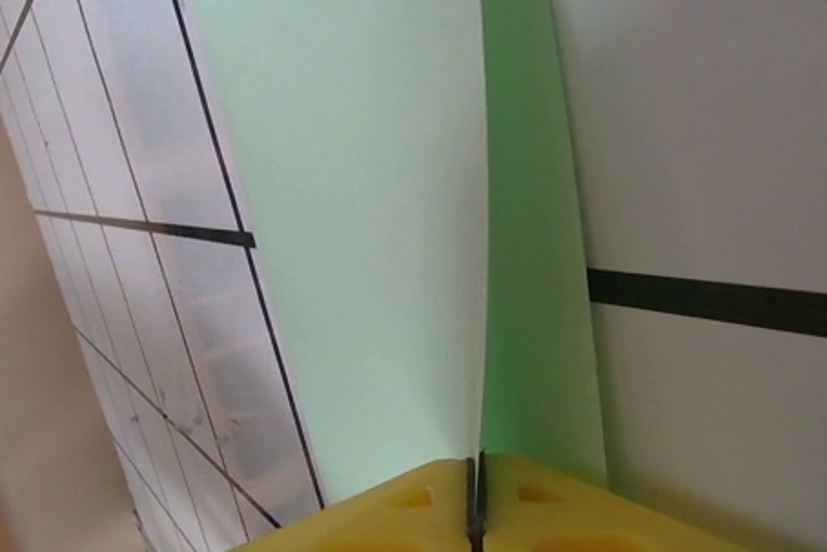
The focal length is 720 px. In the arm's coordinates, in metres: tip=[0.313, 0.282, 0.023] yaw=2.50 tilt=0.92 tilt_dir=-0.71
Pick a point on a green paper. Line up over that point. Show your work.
Green paper: at (541, 394)
Where the gripper would land: (541, 459)
Gap right in the image ≈ 0.004 m
Gap up in the image ≈ 0.016 m
Image right, in the arm's axes = (cos(yaw), sin(yaw)) = (cos(2.50), sin(2.50)) = (-0.801, 0.598)
Image up, in the arm's axes = (-sin(yaw), cos(yaw)) = (-0.598, -0.801)
Move = gap right × image right + gap up × image up = 0.004 × (-0.801, 0.598) + 0.016 × (-0.598, -0.801) = (-0.013, -0.010) m
New position = tip + move = (0.313, 0.282) + (-0.013, -0.010) = (0.300, 0.272) m
Distance to move = √((-0.013)² + (-0.010)²) = 0.016 m
Already lined up (within 0.02 m)? 0.016 < 0.02, so yes
